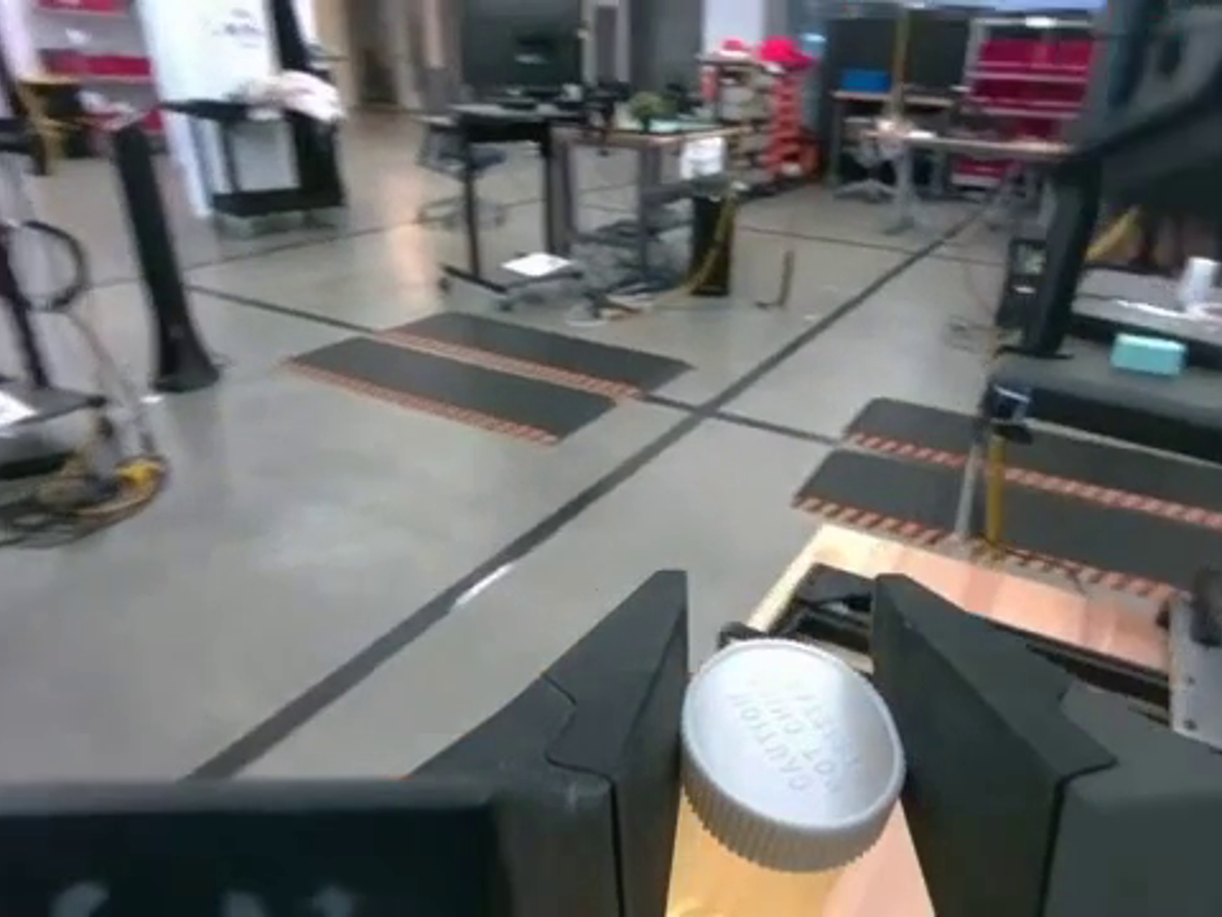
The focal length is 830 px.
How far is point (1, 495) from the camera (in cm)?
237.4
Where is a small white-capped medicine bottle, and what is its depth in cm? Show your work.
Location: (793, 760)
Opposite edges: (681, 774), (900, 792)
Apparent span = sqrt((900 - 681)**2 + (792 - 774)**2) = 220 px
Physical span ~ 2.3 cm
Depth = focal length * physical span / apparent span = 830 * 2.3 / 220 = 8.7 cm
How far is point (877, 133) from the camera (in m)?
6.00
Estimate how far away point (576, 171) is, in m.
4.47
